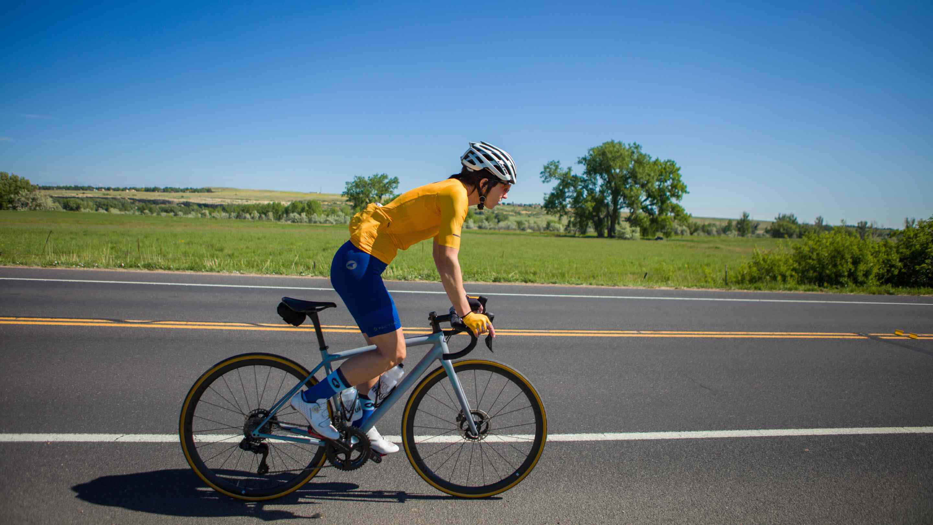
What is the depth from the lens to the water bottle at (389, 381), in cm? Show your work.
Edges: (403, 364), (370, 398)
Real span across the view ≈ 29.1 cm
Span in pixels = √((403 - 370)² + (398 - 364)²) = 47 px
Focal length ≈ 480 px
Distance from the camera = focal length · real span / span in pixels = 480 · 29.1 / 47 = 297.2 cm
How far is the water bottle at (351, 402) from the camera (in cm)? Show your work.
Edges: (346, 388), (355, 422)
Real span across the view ≈ 20.4 cm
Span in pixels = √((355 - 346)² + (422 - 388)²) = 35 px
Distance from the camera = focal length · real span / span in pixels = 480 · 20.4 / 35 = 279.8 cm
